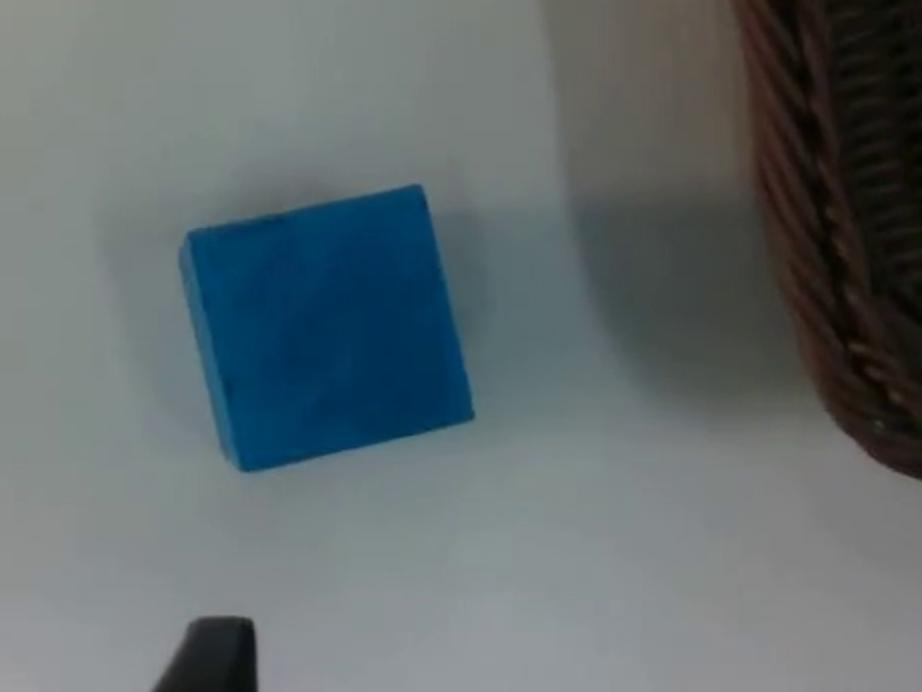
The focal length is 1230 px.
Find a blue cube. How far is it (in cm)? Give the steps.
Pixel: (327, 325)
Edge pixels: (299, 210), (352, 448)
Size in the image = sqrt((352 - 299)^2 + (448 - 210)^2) = 244 px
Physical size: about 4.7 cm
Depth = focal length * physical size / size in the image = 1230 * 4.7 / 244 = 23.7 cm
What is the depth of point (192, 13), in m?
0.29
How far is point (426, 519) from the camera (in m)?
0.29
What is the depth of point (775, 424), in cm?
30.4
